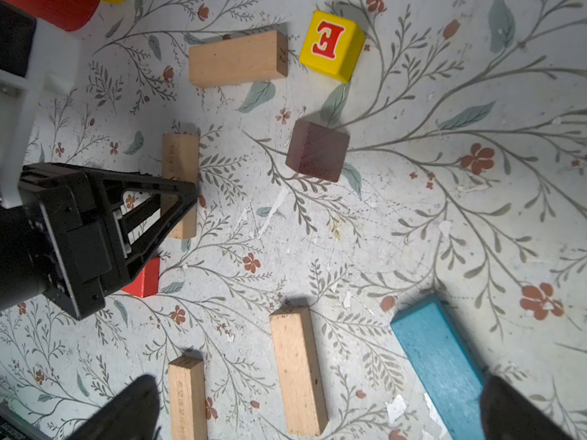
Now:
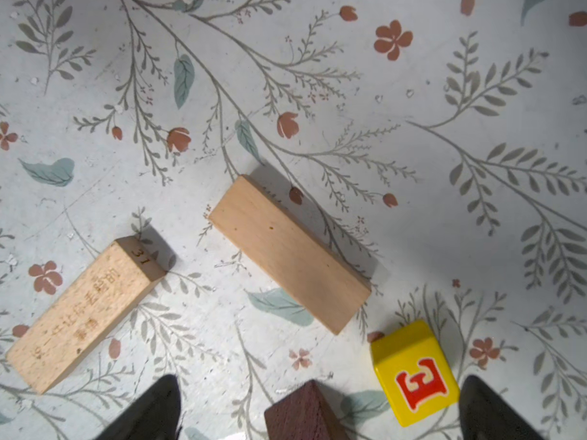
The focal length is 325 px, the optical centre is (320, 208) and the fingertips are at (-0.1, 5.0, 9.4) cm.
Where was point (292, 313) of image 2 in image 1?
[264, 95]
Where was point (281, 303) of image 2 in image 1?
[255, 96]
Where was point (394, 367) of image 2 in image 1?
[309, 48]
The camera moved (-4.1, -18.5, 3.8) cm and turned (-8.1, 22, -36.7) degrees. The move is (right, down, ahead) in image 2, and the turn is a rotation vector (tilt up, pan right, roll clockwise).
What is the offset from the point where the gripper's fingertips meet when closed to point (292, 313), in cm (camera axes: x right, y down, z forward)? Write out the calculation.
Same point in image 1: (264, 95)
Lens distortion: small
With the camera's turn undone = (264, 95) rotated by (8.1, -22, 36.7) degrees = (236, -28)
Disparity in y = -28 - 313 = -341 px
Pixels from centre = -28 - 208 = -236 px
Depth = (focal length · move down - pixels from centre · move ahead) / disparity = (325 · (-18.5) - (-236) · 3.8) / (-341) = (-6012.5 - (-896.8)) / (-341) = -5115.7 / (-341) = 15.0 cm
Right of the camera ≈ -1.3 cm
Down from the camera ≈ 4.5 cm
Offset = (right, down, depth) - fingertips = (-1.3, 4.5, 15.0) - (-0.1, 5.0, 9.4) = (-1.2, -0.5, 5.6) cm
Between the fingers? no
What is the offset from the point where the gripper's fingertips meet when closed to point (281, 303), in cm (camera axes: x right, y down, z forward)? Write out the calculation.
Same point in image 1: (255, 96)
Lens distortion: small
With the camera's turn undone = (255, 96) rotated by (8.1, -22, 36.7) degrees = (226, -36)
Disparity in y = -36 - 303 = -339 px
Pixels from centre = -36 - 208 = -244 px
Depth = (focal length · move down - pixels from centre · move ahead) / disparity = (325 · (-18.5) - (-244) · 3.8) / (-339) = (-6012.5 - (-927.2)) / (-339) = -5085.3 / (-339) = 15.0 cm
Right of the camera ≈ -1.8 cm
Down from the camera ≈ 4.1 cm
Offset = (right, down, depth) - fingertips = (-1.8, 4.1, 15.0) - (-0.1, 5.0, 9.4) = (-1.7, -0.9, 5.6) cm
Between the fingers? no
